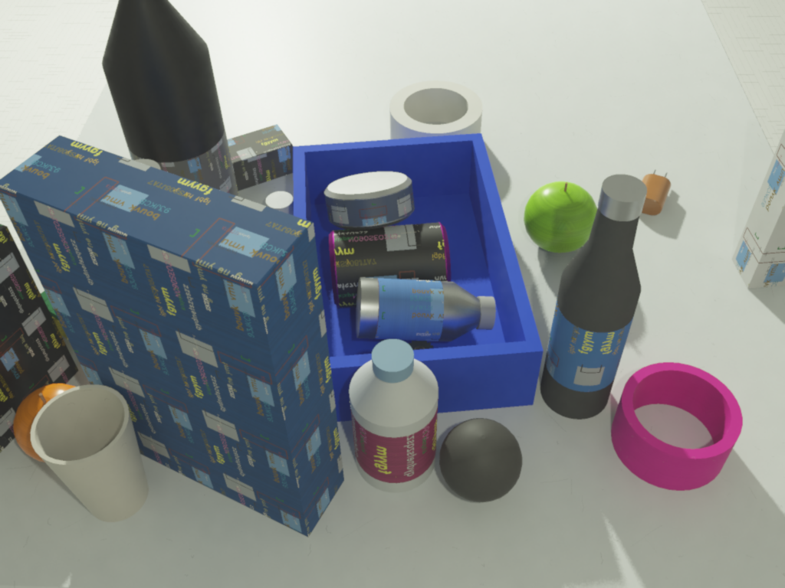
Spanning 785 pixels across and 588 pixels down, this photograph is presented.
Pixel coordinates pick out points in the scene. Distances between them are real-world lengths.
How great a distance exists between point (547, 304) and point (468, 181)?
18.1 centimetres

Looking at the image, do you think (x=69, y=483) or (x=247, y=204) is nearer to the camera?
(x=247, y=204)

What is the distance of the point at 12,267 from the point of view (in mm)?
623

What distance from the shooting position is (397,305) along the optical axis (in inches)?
26.98

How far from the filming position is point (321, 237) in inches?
33.42

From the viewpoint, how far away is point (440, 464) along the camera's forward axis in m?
0.622

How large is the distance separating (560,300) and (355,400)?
0.574 ft

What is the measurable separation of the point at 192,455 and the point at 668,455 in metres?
0.365

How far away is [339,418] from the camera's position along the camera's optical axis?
0.688 meters

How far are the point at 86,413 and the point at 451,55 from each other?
28.35 inches

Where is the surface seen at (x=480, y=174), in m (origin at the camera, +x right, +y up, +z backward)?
(0.089, 0.121, -0.810)

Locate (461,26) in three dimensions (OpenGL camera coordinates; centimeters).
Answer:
(10.0, 38.7, -115.7)

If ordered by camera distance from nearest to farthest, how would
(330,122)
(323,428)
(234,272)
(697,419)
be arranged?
1. (234,272)
2. (323,428)
3. (697,419)
4. (330,122)

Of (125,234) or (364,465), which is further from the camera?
(364,465)

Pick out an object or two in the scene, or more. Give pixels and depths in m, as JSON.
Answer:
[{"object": "cup", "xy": [86, 434], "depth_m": 0.622}]

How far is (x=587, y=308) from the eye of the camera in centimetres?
59.1

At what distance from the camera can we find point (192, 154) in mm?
696

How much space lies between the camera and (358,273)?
2.390ft
